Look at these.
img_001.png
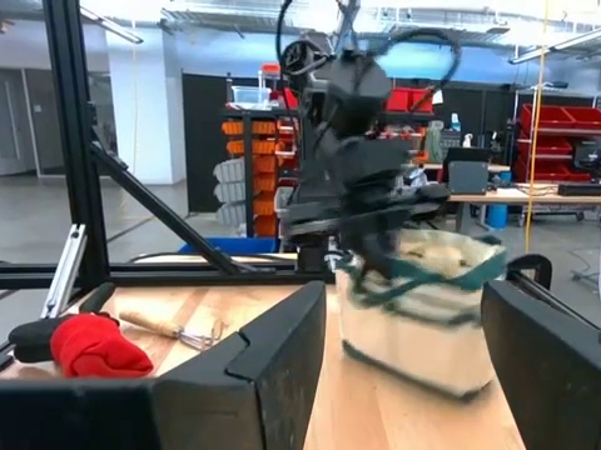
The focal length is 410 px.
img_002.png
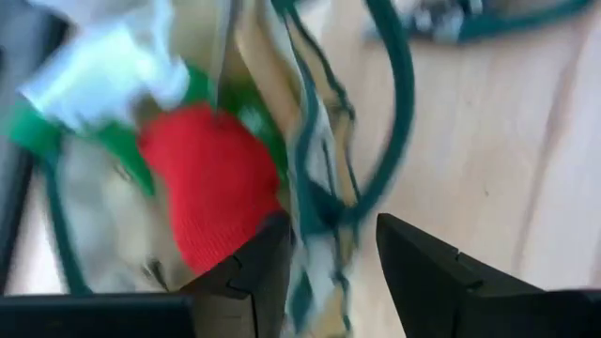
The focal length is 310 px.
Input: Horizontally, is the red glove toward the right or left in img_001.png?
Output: Left.
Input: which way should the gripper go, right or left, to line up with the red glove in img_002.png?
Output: Left.
